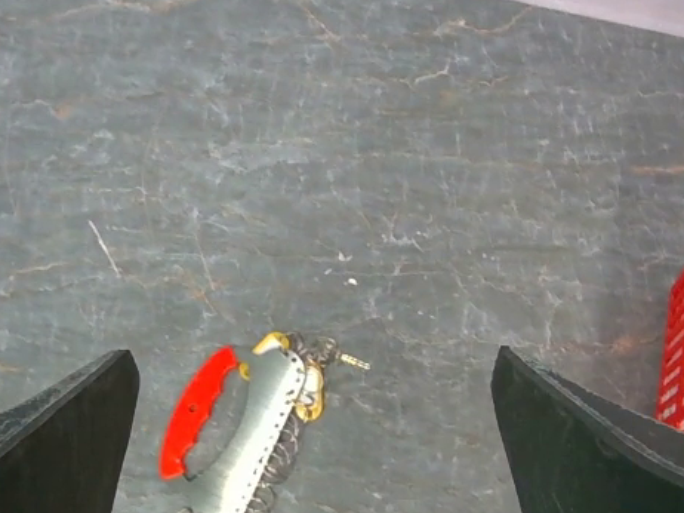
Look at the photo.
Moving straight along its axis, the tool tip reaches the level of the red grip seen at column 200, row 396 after 186 mm.
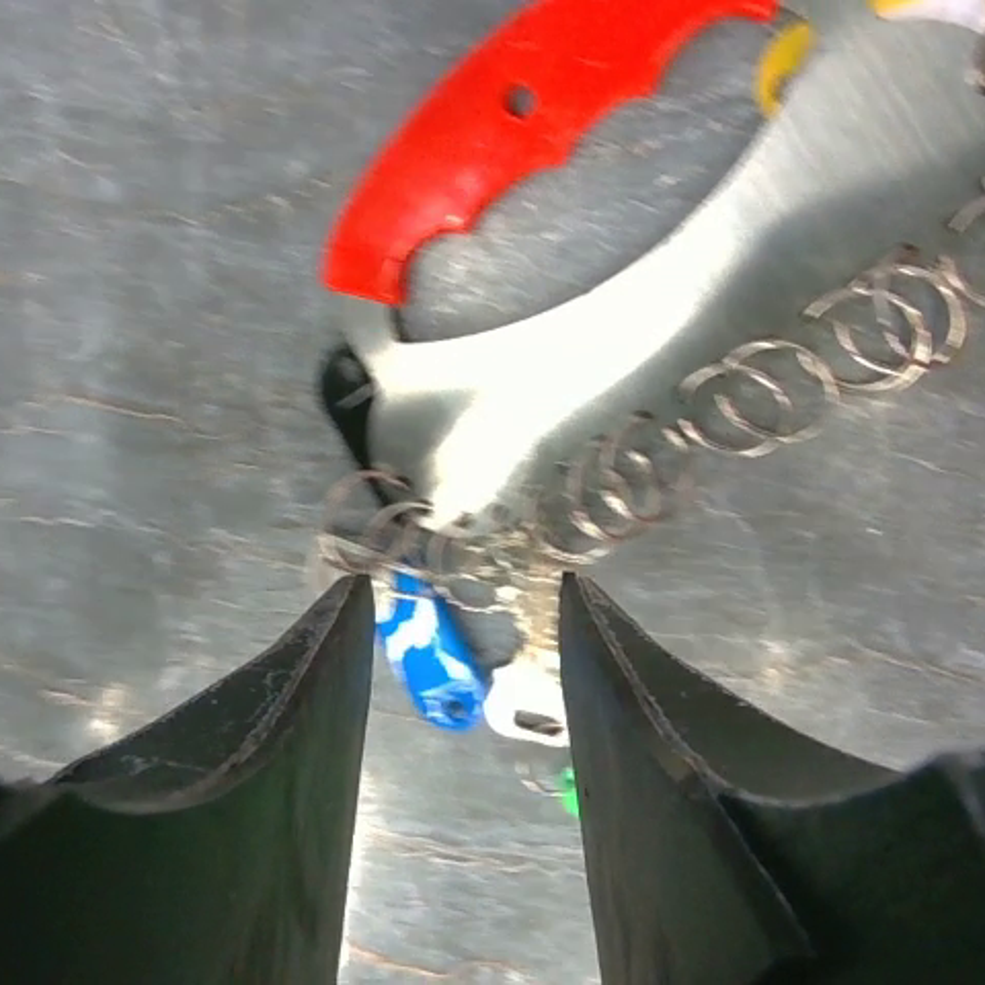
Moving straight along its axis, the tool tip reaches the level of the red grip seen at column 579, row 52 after 100 mm.
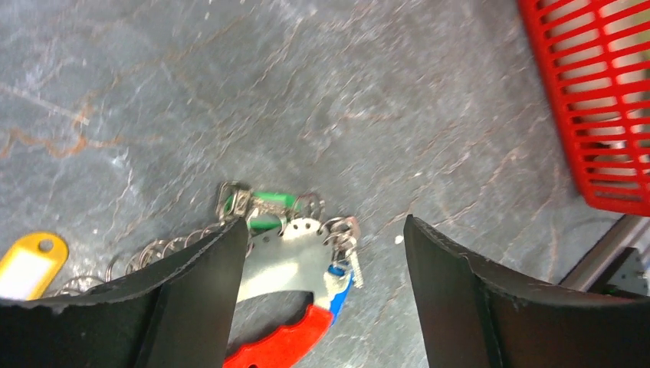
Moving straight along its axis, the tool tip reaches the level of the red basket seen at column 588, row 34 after 203 mm.
